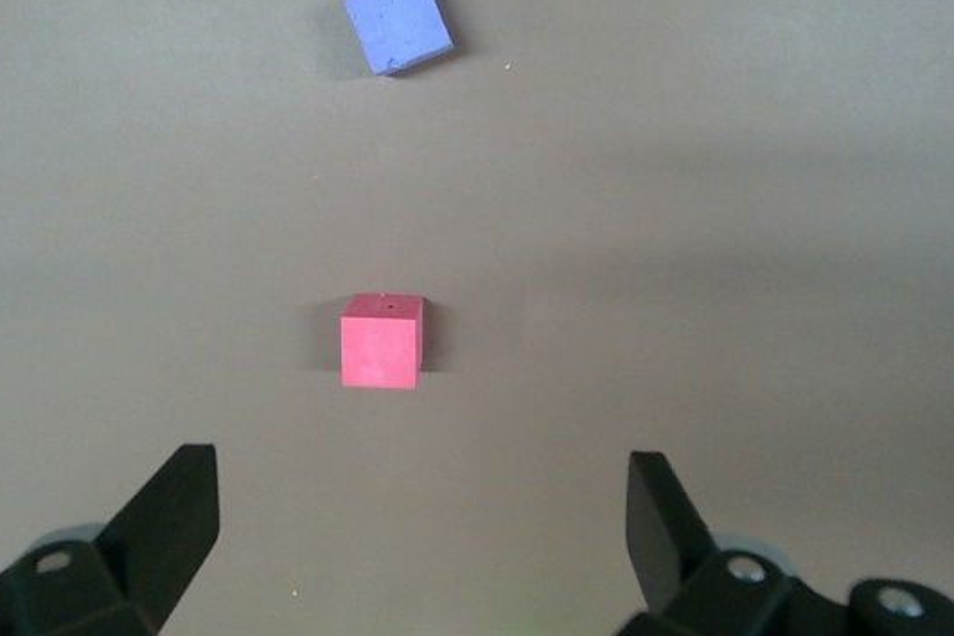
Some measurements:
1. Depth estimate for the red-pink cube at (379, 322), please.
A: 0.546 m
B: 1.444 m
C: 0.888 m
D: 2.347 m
A
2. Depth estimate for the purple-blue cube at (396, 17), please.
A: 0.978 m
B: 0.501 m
B
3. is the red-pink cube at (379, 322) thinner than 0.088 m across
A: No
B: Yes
B
